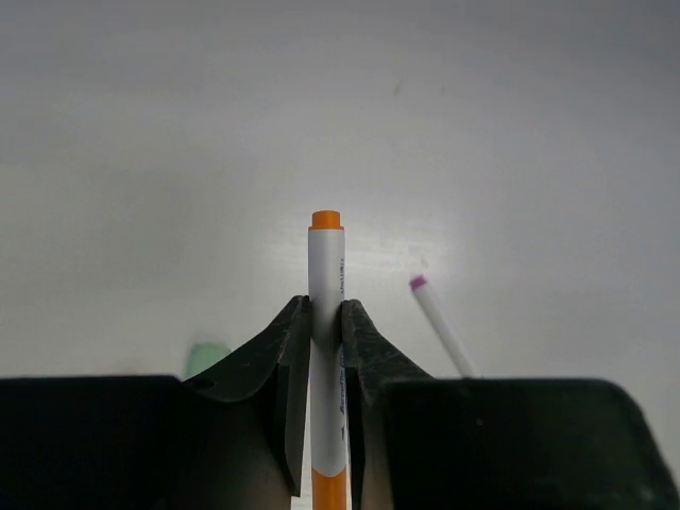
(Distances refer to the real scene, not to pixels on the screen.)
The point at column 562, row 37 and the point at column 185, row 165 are 396 millimetres apart.
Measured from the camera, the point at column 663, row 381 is 367 millimetres away.
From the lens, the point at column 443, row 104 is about 374 millimetres away.
